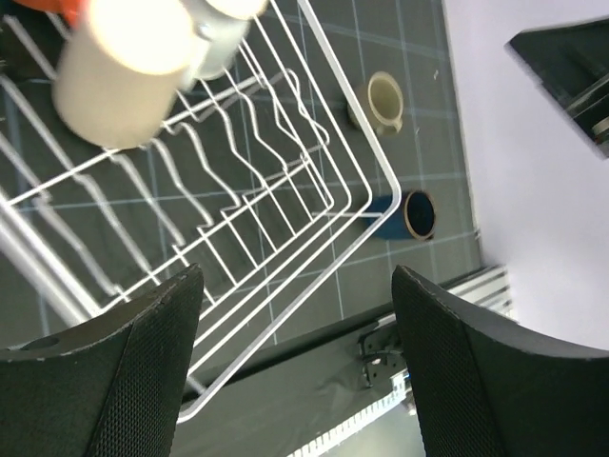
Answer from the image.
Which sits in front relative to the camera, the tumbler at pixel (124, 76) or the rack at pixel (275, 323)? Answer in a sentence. I'd say the tumbler.
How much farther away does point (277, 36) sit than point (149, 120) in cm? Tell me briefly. 18 cm more distance.
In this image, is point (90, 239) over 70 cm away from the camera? No.
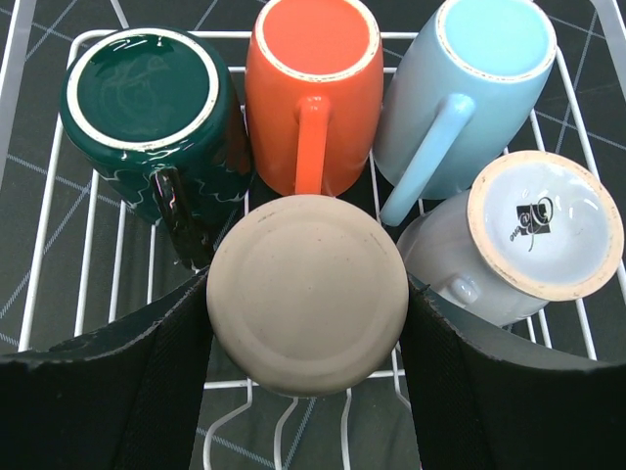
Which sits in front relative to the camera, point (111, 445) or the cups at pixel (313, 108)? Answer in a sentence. I'd say point (111, 445).
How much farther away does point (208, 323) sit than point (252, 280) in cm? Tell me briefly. 2 cm more distance.
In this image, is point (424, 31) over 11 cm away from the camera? Yes.
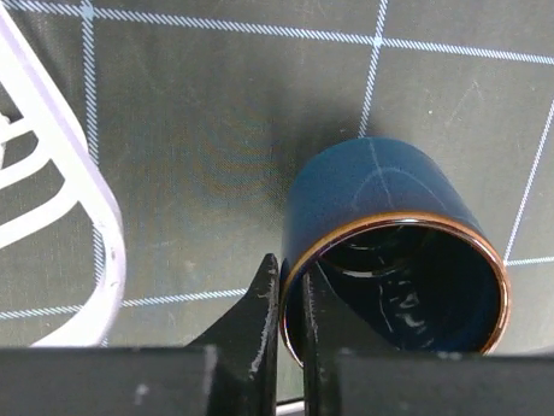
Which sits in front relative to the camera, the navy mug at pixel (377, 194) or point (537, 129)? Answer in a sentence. I'd say the navy mug at pixel (377, 194).
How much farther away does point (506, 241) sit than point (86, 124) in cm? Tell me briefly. 9 cm more distance.
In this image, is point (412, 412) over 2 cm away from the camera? Yes.
